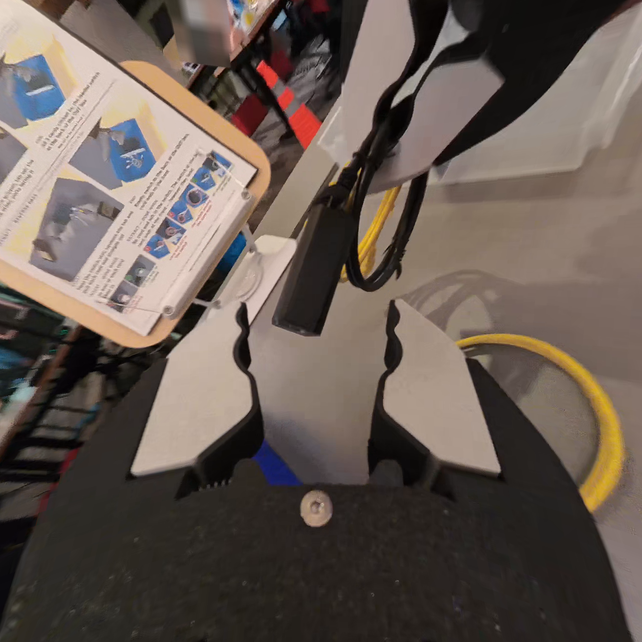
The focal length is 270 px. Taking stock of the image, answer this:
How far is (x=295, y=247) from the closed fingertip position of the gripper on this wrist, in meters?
0.366

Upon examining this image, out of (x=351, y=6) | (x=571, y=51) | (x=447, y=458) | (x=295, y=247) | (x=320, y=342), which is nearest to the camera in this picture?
(x=447, y=458)

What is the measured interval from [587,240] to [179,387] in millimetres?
304

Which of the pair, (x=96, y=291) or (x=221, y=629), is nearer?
(x=221, y=629)

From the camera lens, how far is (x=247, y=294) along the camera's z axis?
51.1 cm

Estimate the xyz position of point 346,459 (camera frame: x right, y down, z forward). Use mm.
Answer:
(25, 135, 262)

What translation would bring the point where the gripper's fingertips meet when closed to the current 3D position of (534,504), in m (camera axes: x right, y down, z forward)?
(0.043, 0.046, -0.090)

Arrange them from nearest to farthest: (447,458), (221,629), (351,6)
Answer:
1. (221,629)
2. (447,458)
3. (351,6)

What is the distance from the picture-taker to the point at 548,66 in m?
0.093

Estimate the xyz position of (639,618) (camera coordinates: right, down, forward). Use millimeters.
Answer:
(159, 148, 134)

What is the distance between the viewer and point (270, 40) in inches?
152.21

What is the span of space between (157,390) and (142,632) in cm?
5.2

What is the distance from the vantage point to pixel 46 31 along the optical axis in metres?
0.333

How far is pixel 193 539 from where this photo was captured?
0.045 m

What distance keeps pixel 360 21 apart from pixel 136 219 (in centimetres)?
36.1

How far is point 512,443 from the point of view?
0.209 feet

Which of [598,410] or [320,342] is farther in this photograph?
[320,342]

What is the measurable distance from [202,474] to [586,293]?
27.4 centimetres

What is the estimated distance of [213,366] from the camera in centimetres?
8.6

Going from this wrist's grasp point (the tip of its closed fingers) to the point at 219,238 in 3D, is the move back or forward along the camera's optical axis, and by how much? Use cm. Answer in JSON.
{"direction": "forward", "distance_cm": 22.3}

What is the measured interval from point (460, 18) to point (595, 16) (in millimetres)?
44

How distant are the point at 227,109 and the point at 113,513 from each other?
6.254 meters

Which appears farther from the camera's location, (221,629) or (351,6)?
(351,6)

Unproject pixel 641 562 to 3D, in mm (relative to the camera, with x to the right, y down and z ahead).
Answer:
(168, 126, 141)

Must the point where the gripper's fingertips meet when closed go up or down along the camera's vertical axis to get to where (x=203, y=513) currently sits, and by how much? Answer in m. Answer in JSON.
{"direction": "down", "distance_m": 0.044}

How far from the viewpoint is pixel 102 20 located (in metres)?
4.746

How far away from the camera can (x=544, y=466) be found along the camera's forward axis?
5.9 cm
